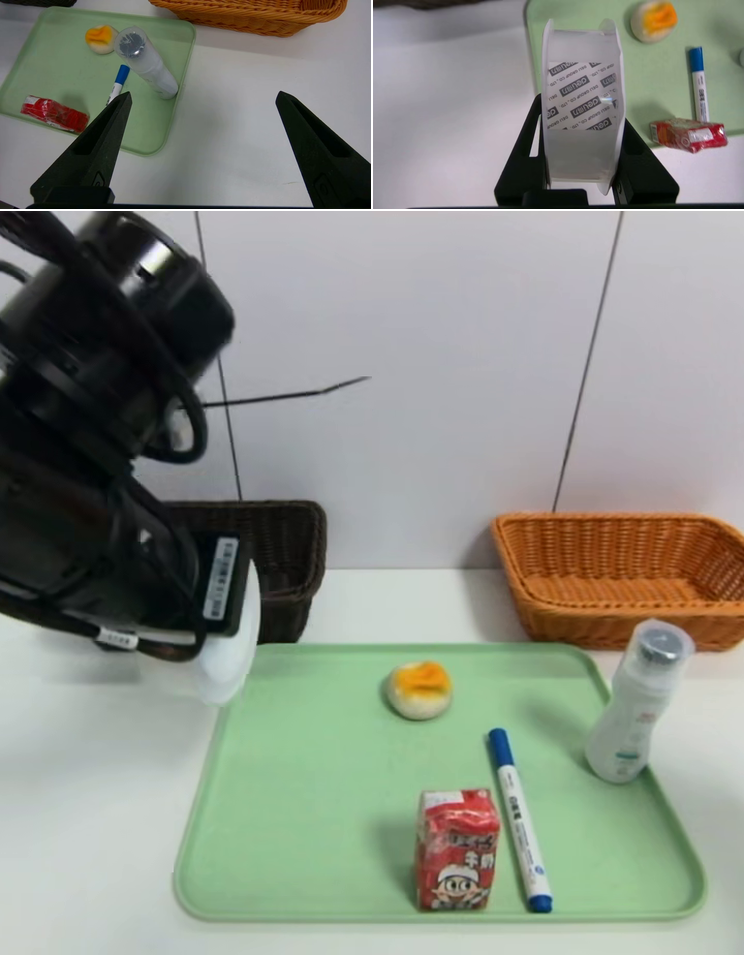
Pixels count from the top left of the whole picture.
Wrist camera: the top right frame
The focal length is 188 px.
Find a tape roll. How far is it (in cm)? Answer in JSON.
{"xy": [583, 95], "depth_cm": 8.1}
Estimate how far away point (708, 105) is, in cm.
30.5
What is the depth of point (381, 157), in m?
0.303
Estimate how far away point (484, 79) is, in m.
0.300
